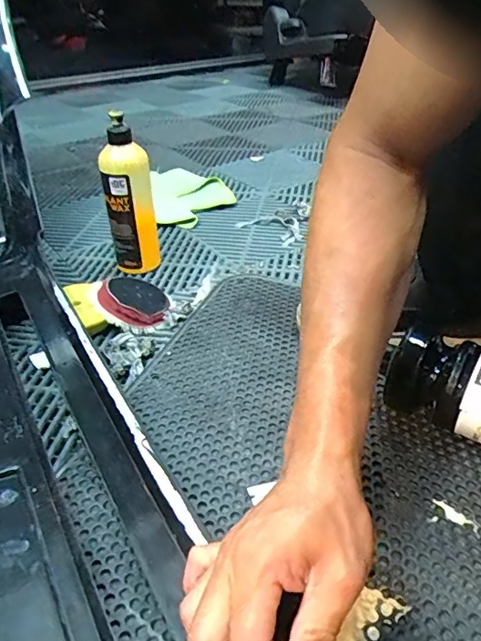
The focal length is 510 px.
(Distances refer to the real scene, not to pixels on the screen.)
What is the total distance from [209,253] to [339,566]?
554 mm

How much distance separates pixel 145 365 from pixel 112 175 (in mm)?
251

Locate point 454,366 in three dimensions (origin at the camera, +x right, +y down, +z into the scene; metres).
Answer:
(0.180, 0.039, 0.429)

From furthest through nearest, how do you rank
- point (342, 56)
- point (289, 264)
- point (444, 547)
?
point (342, 56), point (289, 264), point (444, 547)

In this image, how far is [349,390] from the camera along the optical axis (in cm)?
32.4

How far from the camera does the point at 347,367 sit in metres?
0.328

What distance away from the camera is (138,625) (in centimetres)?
33.6

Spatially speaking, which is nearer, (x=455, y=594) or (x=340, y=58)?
(x=455, y=594)

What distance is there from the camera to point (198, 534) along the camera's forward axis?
0.350 metres

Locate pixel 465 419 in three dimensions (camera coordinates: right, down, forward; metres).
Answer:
(0.185, 0.081, 0.416)

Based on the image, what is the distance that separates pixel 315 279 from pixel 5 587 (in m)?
0.302

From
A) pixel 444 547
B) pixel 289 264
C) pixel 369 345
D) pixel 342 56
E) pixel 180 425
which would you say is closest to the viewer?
pixel 369 345

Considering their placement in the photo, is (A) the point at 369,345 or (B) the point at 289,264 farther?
(B) the point at 289,264

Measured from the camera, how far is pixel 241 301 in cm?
64.6

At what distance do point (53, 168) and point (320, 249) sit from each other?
84.6 centimetres

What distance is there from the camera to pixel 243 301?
64.6 centimetres

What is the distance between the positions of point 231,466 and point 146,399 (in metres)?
0.119

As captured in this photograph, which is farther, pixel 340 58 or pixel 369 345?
pixel 340 58

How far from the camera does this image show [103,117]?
4.842 ft

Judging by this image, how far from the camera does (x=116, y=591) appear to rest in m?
0.354

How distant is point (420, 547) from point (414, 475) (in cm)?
6.6

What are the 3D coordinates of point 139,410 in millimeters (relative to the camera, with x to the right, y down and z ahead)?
(-98, 87, 493)

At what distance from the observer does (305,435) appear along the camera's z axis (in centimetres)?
32.1
